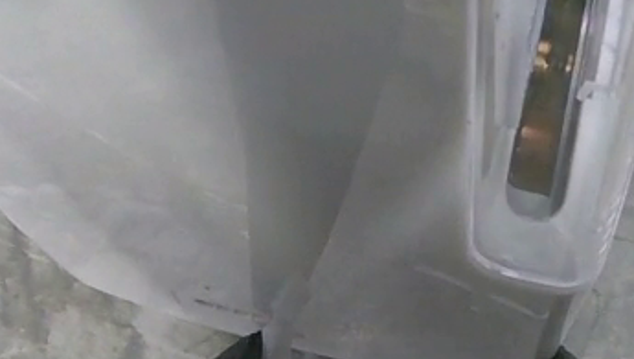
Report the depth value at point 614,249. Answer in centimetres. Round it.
18 cm
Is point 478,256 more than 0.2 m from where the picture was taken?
no
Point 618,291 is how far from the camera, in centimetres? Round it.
18 cm
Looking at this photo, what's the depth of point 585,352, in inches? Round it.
7 in
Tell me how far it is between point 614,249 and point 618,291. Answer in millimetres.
10 mm
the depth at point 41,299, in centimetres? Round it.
19 cm
